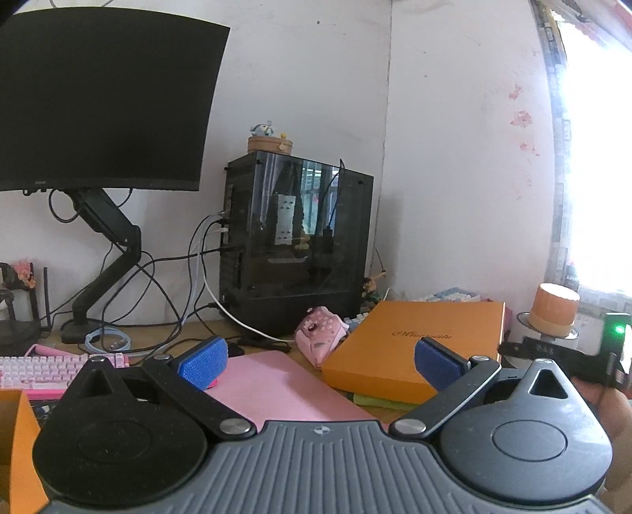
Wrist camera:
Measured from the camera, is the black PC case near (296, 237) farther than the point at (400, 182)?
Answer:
no
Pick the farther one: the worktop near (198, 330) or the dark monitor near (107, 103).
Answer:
That's the worktop.
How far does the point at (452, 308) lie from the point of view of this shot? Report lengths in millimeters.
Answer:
551 millimeters from the camera.
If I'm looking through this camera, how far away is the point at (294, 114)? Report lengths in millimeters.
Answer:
The camera is 802 millimeters from the point at (294, 114).
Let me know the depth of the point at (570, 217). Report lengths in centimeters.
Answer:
56.2 centimeters or so.
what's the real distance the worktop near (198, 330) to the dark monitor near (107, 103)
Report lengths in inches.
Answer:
About 21.1 inches, straight-line.
